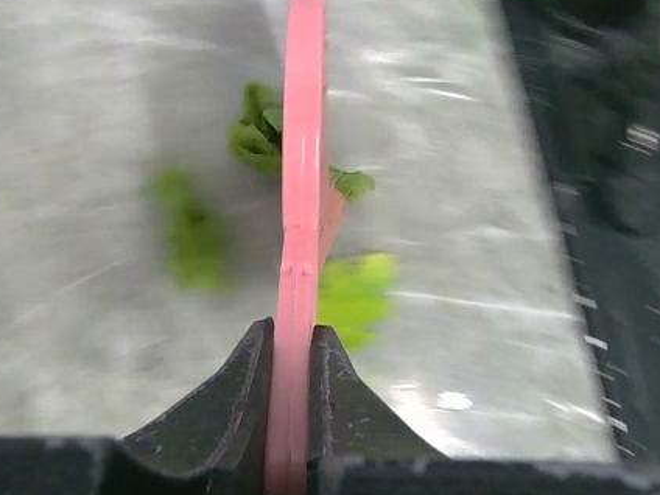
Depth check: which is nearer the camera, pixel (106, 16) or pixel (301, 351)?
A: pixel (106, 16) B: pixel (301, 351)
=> B
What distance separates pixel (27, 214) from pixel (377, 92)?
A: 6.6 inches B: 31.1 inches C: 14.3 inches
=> A
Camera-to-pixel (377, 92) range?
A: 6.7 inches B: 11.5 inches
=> B
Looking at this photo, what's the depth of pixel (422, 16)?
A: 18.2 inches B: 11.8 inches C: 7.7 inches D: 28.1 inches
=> B
